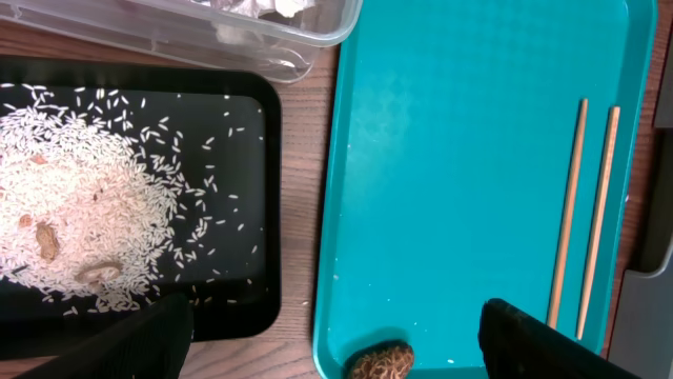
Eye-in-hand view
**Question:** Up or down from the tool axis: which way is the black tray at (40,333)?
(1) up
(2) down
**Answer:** (2)

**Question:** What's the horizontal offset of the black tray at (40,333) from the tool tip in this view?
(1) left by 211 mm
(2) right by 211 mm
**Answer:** (1)

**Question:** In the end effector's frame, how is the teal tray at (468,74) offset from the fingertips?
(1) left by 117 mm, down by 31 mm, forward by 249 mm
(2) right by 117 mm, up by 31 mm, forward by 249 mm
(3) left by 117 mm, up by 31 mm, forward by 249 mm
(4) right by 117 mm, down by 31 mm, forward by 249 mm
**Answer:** (2)

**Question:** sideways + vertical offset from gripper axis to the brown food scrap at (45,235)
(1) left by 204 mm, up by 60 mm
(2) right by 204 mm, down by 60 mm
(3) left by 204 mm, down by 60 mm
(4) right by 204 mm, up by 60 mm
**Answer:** (3)

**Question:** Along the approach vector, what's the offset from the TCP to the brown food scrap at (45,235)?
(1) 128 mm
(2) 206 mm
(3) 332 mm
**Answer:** (1)

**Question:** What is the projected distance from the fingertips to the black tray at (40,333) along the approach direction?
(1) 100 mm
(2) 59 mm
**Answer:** (1)

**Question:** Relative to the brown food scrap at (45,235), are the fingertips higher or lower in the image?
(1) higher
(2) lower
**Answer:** (2)

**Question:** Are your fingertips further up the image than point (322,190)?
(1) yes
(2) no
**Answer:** (2)

